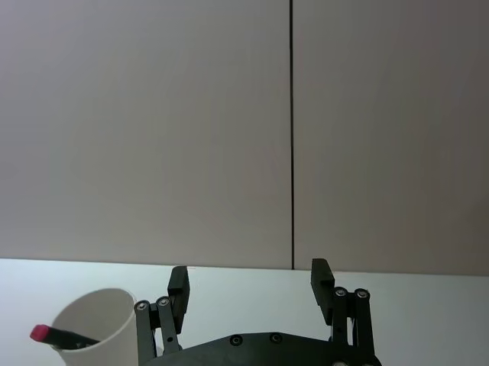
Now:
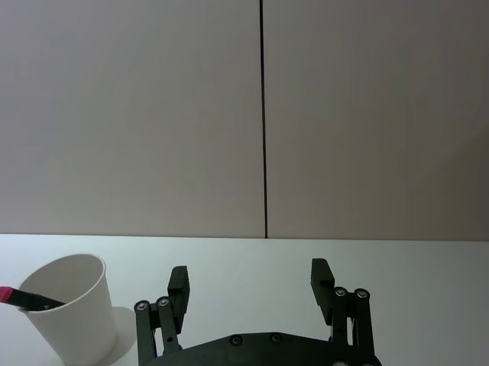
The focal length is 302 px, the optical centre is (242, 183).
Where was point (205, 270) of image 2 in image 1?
[231, 302]
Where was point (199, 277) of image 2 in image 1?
[226, 310]
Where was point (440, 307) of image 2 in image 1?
out of view
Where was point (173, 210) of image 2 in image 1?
[199, 239]
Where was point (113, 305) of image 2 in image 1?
hidden
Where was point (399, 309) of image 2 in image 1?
out of view
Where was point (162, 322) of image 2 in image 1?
on the gripper
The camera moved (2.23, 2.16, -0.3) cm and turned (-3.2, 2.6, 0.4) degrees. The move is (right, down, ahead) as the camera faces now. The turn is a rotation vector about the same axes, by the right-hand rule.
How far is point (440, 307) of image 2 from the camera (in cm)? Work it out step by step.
In image 1: out of view, so can't triangulate
Estimated depth ≈ 41.1 cm
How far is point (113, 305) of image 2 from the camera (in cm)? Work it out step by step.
In image 1: hidden, so can't triangulate
Estimated depth ≈ 44.1 cm
